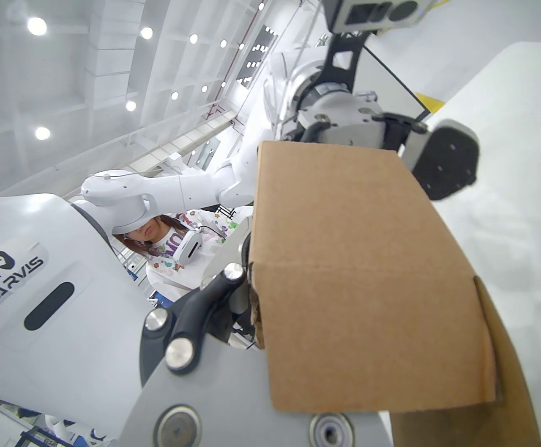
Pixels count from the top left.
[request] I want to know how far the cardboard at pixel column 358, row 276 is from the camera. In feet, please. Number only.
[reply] 0.2
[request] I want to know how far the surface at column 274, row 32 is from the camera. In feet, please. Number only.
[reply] 18.7
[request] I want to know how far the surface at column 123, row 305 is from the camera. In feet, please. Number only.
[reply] 1.1
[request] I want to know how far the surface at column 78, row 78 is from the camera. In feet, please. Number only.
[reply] 11.1
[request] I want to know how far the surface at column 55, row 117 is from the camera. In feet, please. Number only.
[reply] 11.0
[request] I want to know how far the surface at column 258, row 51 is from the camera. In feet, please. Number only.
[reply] 19.8
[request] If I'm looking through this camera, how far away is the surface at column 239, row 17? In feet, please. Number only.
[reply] 17.4
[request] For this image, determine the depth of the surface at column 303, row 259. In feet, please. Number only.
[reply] 0.2
